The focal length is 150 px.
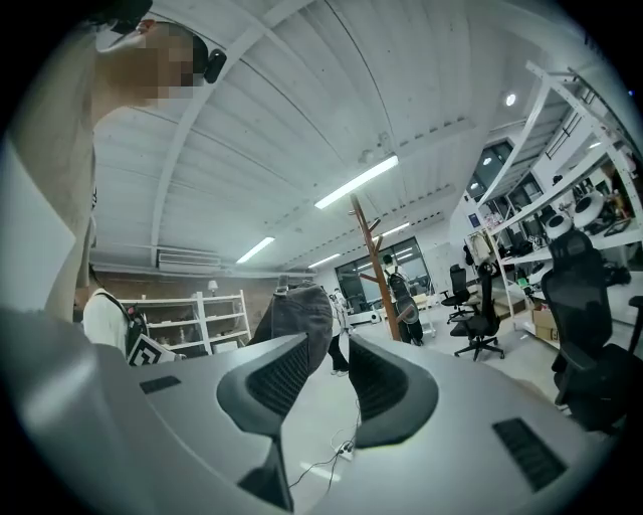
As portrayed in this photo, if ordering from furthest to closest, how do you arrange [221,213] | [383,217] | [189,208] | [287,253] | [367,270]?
[367,270], [287,253], [383,217], [221,213], [189,208]

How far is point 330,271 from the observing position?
5.731 m

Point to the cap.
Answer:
[297,317]

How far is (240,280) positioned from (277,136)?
4002mm

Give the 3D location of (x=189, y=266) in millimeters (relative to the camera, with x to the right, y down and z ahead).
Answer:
(-2978, 113, 2661)

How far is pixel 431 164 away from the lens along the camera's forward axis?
6.723 feet

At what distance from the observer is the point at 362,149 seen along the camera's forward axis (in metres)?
1.647

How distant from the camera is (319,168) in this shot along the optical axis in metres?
1.830

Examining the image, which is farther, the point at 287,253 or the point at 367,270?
the point at 367,270

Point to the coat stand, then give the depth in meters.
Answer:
(380, 267), 0.593 meters

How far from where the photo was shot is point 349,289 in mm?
6423

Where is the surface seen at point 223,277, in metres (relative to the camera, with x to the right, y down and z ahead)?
(-2.855, 0.455, 3.769)

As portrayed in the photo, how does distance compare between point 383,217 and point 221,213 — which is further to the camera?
point 383,217

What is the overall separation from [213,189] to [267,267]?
3515 millimetres

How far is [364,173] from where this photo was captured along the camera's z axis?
159.9cm

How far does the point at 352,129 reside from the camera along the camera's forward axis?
1348 mm

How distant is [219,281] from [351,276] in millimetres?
4628

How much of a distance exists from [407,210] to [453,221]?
2356mm

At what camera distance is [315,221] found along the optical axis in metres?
3.184
